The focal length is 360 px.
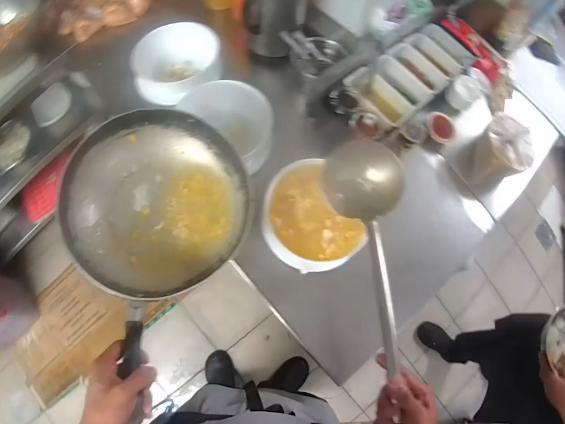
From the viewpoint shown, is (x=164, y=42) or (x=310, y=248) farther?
(x=164, y=42)

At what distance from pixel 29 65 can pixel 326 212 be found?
34.74 inches

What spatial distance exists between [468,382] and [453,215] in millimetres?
1238

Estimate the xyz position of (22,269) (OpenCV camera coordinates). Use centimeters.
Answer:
(-116.8, 22.7, 126.9)

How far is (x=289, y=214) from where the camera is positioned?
604 millimetres

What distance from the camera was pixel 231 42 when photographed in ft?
2.982

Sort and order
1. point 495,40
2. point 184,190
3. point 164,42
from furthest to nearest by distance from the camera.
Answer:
point 495,40, point 164,42, point 184,190

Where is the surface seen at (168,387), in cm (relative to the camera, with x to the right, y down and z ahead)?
(-48.4, 74.2, 132.9)

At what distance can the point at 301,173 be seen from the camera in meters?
0.628

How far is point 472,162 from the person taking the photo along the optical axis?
0.753 metres

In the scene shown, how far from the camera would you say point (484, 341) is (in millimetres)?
1234

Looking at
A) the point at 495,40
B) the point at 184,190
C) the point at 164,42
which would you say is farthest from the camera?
the point at 495,40

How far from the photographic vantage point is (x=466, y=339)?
128.7cm

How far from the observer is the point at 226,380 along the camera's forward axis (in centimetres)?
134.7

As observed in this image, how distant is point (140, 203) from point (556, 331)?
919mm

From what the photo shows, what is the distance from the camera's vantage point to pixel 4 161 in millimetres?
1001

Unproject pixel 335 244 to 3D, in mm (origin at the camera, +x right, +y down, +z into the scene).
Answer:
(90, 54, 599)

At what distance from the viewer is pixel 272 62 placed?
2.549ft

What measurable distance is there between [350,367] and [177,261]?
36.3cm

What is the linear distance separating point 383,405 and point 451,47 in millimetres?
805

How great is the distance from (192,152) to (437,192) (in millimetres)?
507

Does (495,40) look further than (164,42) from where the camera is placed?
Yes
